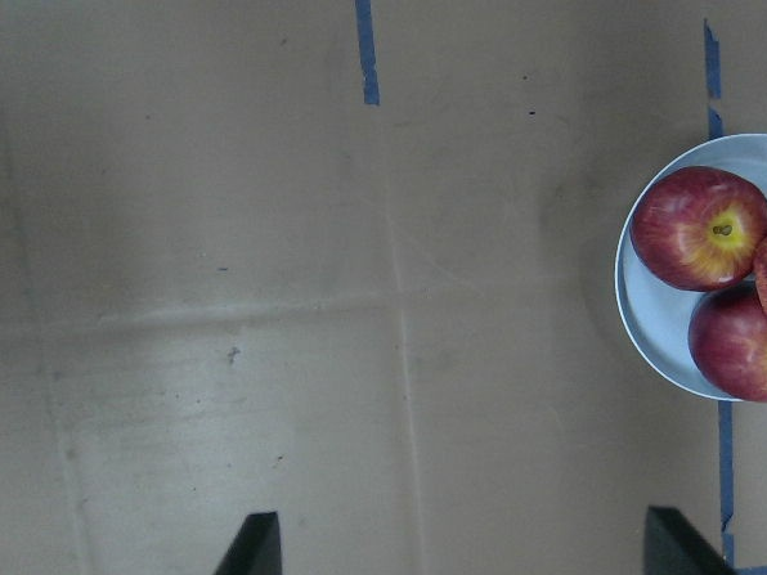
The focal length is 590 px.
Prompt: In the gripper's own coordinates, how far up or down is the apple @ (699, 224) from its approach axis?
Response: Up 0.090m.

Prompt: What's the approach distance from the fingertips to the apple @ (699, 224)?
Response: About 0.195m.

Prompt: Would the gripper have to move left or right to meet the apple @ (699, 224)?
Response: Right.

